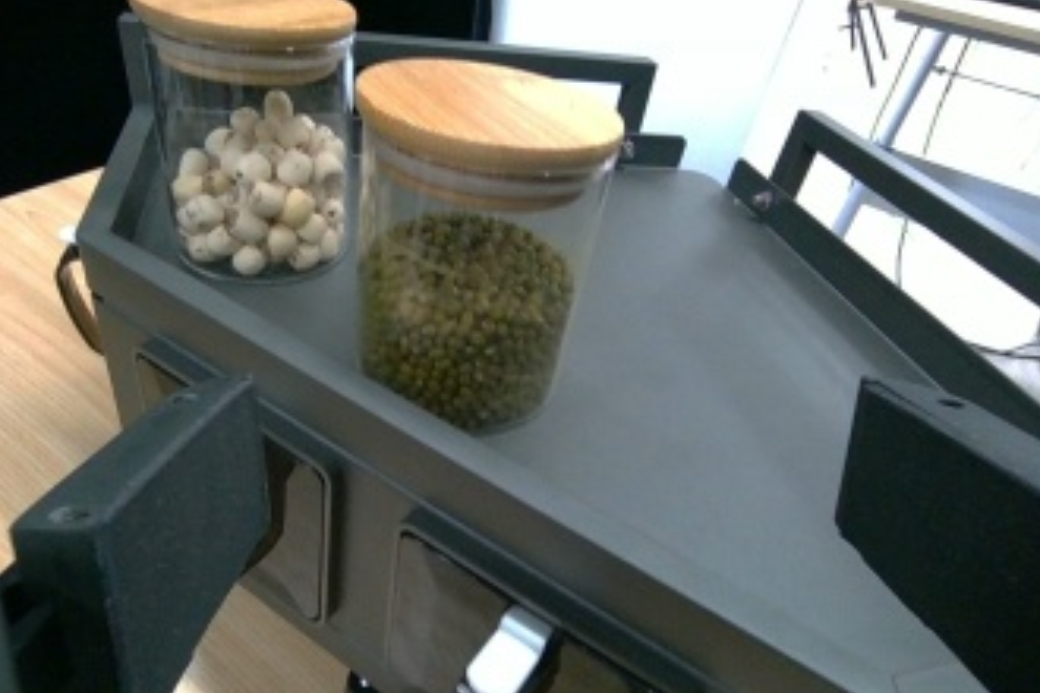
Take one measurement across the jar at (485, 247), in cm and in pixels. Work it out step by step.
Actual size ≈ 5.9 cm
Endpoints: (360, 214), (580, 273)
Size in pixels = √((580 − 360)² + (273 − 214)²) = 228 px
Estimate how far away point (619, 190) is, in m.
0.352
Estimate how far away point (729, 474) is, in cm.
20.2
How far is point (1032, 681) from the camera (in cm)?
6.9
